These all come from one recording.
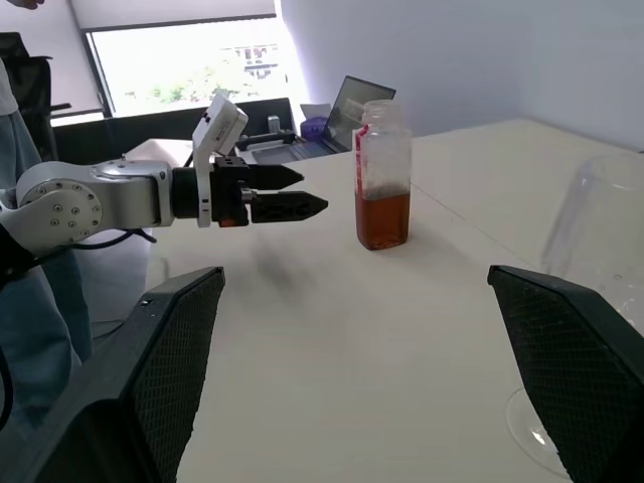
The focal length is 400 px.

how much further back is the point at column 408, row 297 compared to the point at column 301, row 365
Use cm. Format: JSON {"value_cm": 5.7}
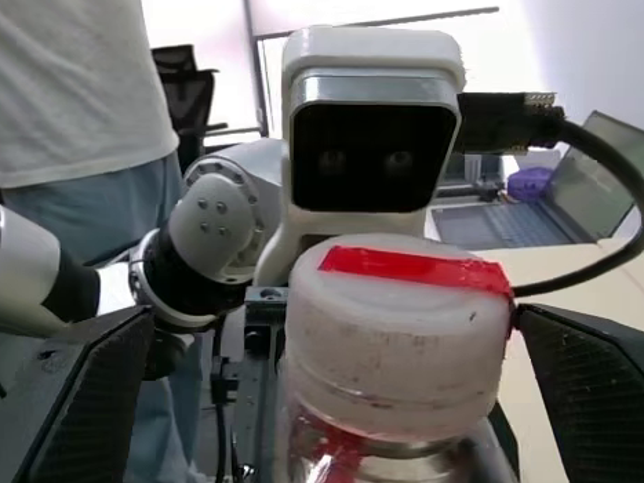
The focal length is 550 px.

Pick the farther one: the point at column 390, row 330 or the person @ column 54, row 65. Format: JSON {"value": "person @ column 54, row 65"}
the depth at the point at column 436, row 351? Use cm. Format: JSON {"value_cm": 8.3}
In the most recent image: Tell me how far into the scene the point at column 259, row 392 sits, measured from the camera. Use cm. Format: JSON {"value_cm": 12.3}
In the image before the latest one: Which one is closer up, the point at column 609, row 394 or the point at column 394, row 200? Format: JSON {"value": "point at column 609, row 394"}
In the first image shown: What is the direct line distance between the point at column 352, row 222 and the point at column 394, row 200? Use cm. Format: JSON {"value_cm": 9.1}
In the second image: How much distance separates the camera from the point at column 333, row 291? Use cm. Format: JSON {"value_cm": 8.9}
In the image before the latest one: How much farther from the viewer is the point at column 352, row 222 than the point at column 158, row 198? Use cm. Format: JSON {"value_cm": 14.6}
